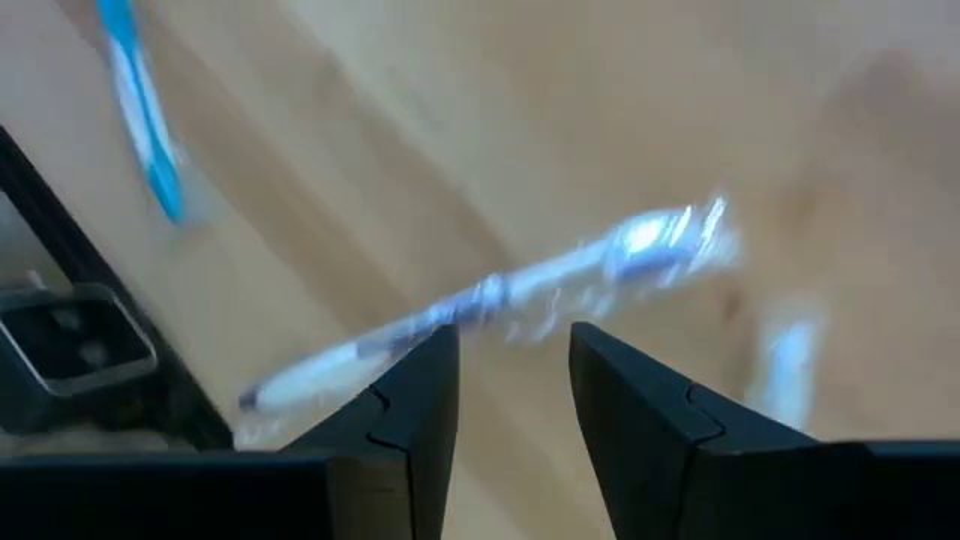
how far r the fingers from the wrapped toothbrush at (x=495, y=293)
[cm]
8 cm
